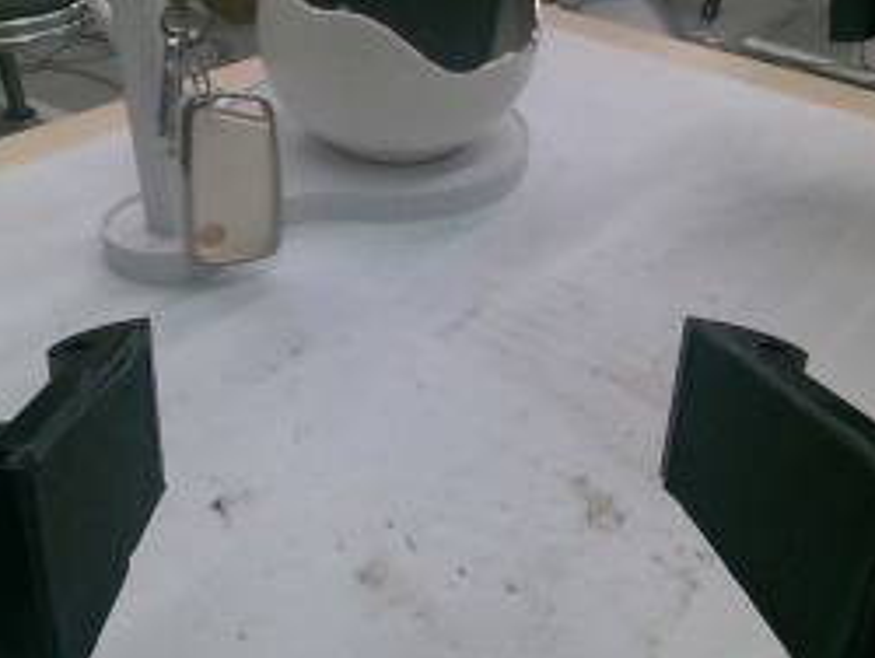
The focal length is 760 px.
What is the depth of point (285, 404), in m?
0.268
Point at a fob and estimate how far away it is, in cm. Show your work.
Pixel: (229, 176)
Opposite edges: (229, 99), (237, 260)
Size in pixels = sqrt((237 - 229)^2 + (260 - 99)^2) = 161 px
True size ≈ 6.2 cm
Distance from the camera = focal length * true size / size in pixels = 760 * 6.2 / 161 = 29.3 cm
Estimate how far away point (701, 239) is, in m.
0.362
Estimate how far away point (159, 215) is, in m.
0.320
